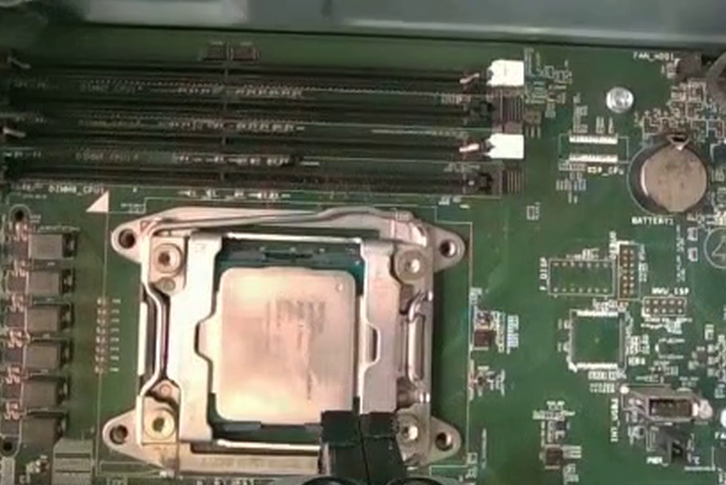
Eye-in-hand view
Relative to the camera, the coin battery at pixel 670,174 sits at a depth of 20.7 cm.
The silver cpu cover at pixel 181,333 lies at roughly 19.8 cm from the camera.
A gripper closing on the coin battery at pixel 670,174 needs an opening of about 2.3 cm.
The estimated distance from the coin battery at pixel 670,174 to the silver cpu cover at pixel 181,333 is 14.9 cm.
